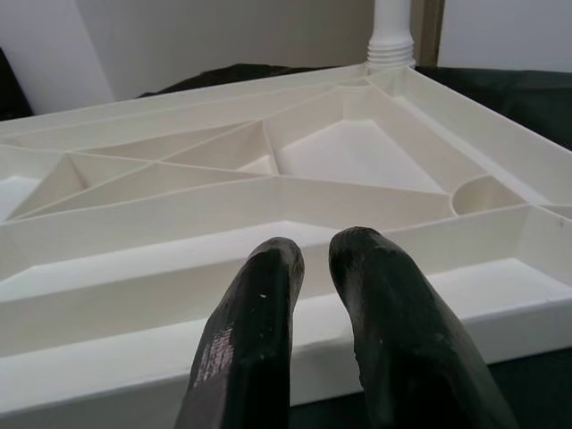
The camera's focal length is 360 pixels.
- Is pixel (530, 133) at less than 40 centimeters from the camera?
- yep
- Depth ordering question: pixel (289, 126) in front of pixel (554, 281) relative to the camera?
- nope
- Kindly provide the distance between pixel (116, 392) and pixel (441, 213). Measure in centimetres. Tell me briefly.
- Best guess: 15.0 centimeters.
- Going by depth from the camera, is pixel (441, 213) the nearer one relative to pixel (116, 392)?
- nope
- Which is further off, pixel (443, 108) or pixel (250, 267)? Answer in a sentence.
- Pixel (443, 108) is farther.
